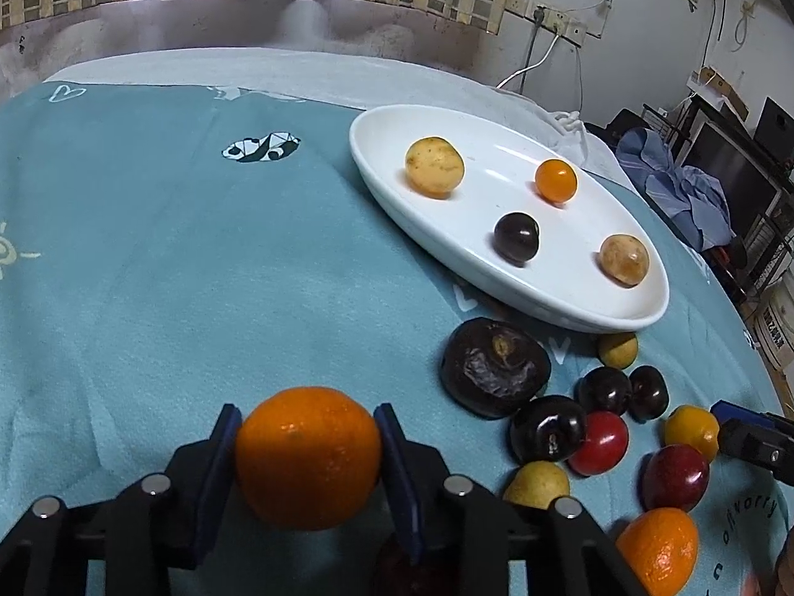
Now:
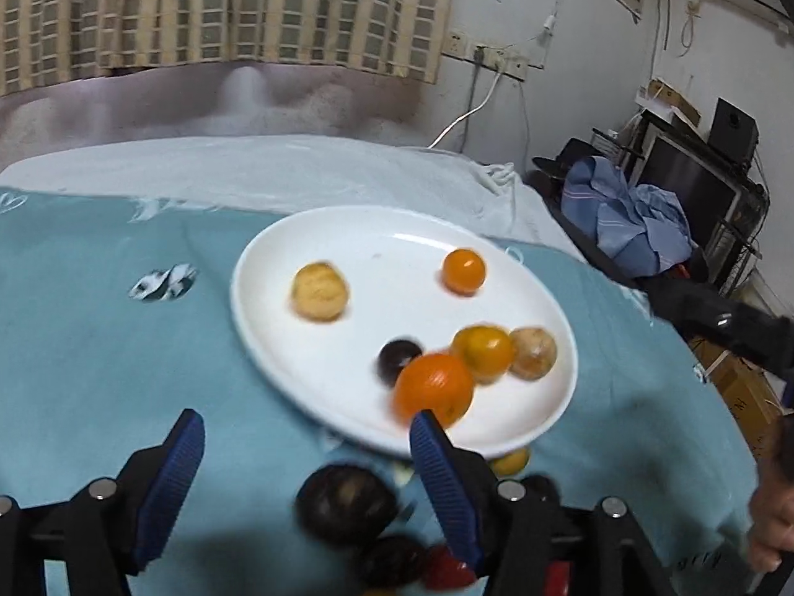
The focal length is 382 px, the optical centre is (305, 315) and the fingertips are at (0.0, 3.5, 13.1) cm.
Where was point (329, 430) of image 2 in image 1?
[466, 286]
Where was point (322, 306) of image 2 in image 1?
[440, 176]
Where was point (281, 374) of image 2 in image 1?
[416, 221]
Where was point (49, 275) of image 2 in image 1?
[123, 141]
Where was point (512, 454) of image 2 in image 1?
[624, 341]
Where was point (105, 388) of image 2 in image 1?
[202, 233]
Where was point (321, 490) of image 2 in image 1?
[474, 339]
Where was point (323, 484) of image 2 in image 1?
[475, 333]
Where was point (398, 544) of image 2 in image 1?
[560, 403]
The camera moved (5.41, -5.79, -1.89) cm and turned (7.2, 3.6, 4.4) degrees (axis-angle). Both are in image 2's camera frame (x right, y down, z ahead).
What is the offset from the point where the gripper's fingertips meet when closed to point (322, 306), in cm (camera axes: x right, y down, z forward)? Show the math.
In image 1: (440, 176)
Lens distortion: too large to triangulate
Depth by eye ≈ 24.8 cm
Right of the camera = (x - centre x) · depth / focal length = (322 - 305) · 24.8 / 382 = 1.1 cm
Down from the camera = (y - centre y) · depth / focal length = (306 - 315) · 24.8 / 382 = -0.6 cm
Offset = (right, down, depth) - fingertips = (1.1, -0.6, 24.8) - (0.0, 3.5, 13.1) = (1.1, -4.1, 11.7) cm
Is that point where the fingertips would close? no
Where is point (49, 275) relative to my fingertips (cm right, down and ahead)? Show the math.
In image 1: (123, 141)
Lens distortion: too large to triangulate
Depth by eye ≈ 27.2 cm
Right of the camera ≈ -21.8 cm
Down from the camera ≈ -3.4 cm
Offset = (right, down, depth) - fingertips = (-21.8, -3.4, 27.2) - (0.0, 3.5, 13.1) = (-21.8, -6.9, 14.1) cm
Is that point where the fingertips would close? no
